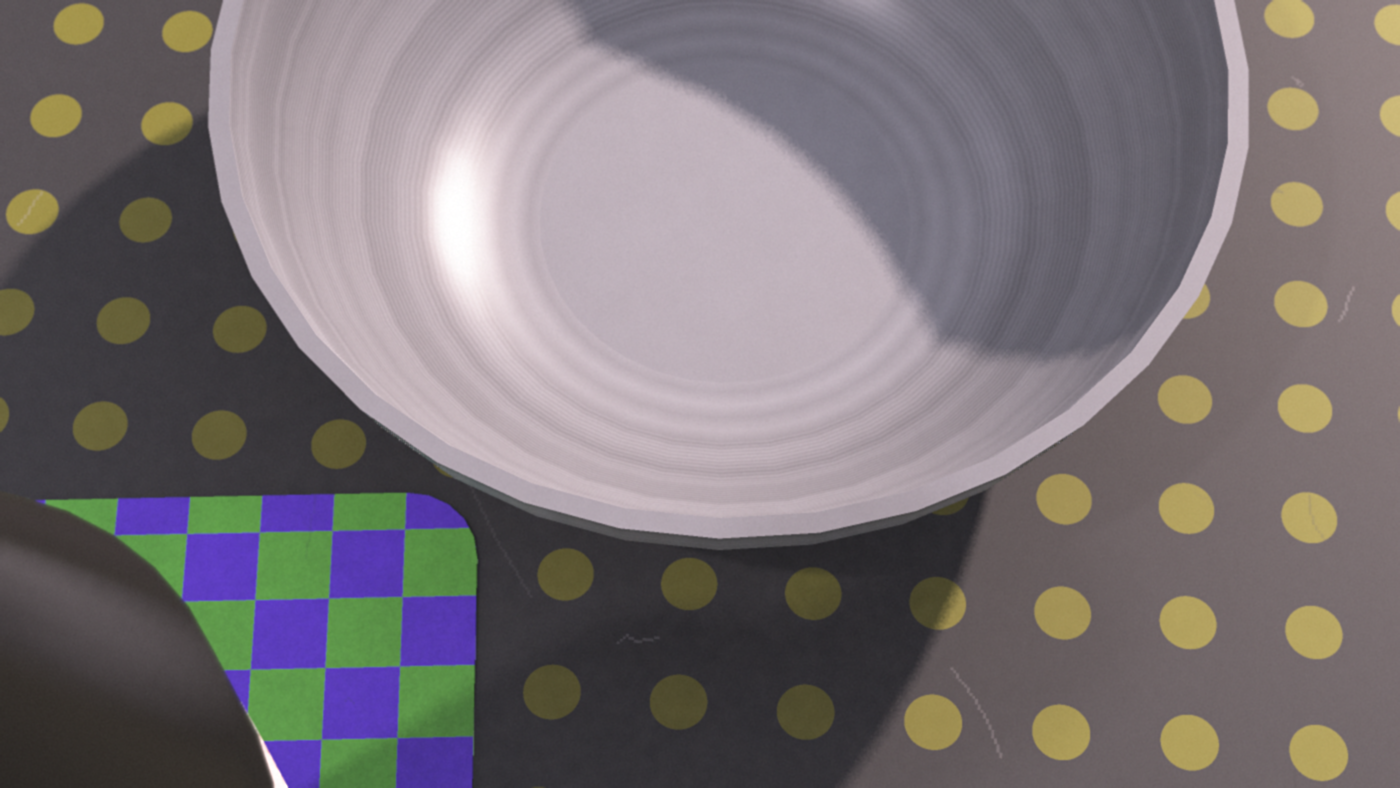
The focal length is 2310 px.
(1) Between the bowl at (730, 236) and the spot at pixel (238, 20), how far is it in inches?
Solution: roughly 3 inches
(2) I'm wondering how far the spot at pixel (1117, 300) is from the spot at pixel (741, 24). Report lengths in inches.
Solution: roughly 4 inches
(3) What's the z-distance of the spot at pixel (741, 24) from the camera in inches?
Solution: roughly 16 inches
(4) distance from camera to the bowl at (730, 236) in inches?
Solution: roughly 15 inches
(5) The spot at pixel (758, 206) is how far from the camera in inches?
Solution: roughly 15 inches
